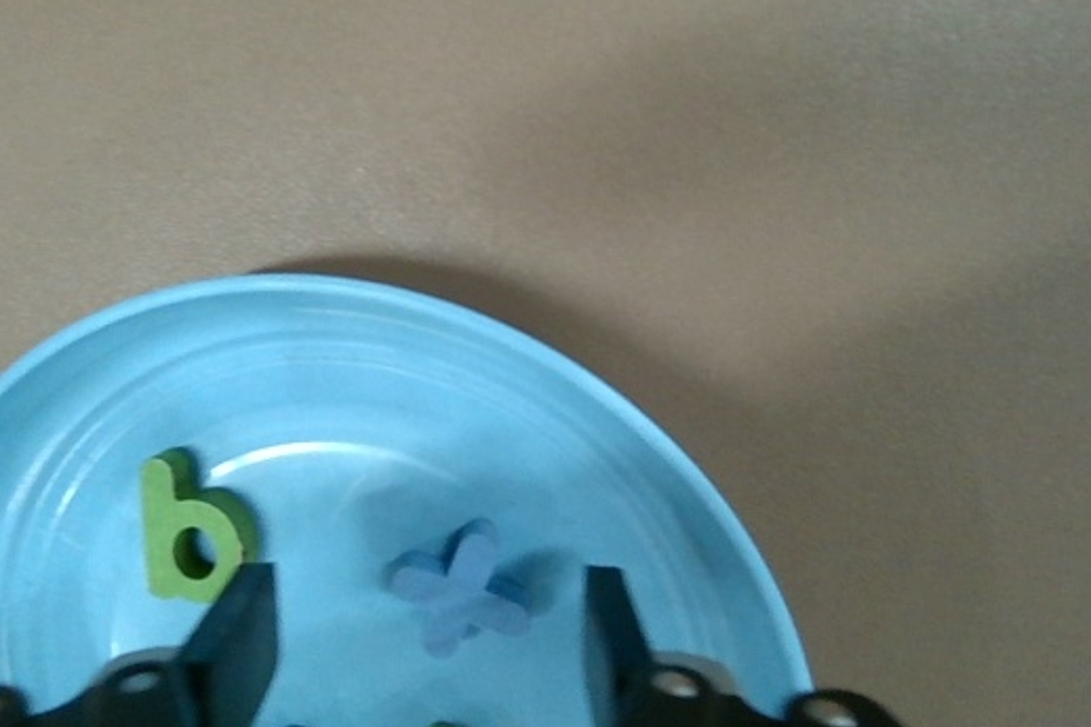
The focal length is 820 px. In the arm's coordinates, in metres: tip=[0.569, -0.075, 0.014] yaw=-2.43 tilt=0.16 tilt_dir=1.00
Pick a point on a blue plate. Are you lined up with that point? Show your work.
Blue plate: pixel (53, 422)
Going straight down, the gripper lands at: (437, 609)
Error right in the picture ≈ -0.084 m
Error up in the picture ≈ 0.041 m
Picture right, in the arm's axes = (cos(yaw), sin(yaw)) = (cos(-2.43), sin(-2.43)) = (-0.757, -0.653)
Picture up, in the arm's axes = (-sin(yaw), cos(yaw)) = (0.653, -0.757)
Move = error right · picture right + error up · picture up = -0.084 · (-0.757, -0.653) + 0.041 · (0.653, -0.757) = (0.090, 0.024) m
New position = tip + move = (0.569, -0.075) + (0.090, 0.024) = (0.659, -0.051) m
Distance to move = √(0.090² + 0.024²) = 0.093 m
Lined up (within 0.02 m)? 0.093 ≥ 0.02, so no
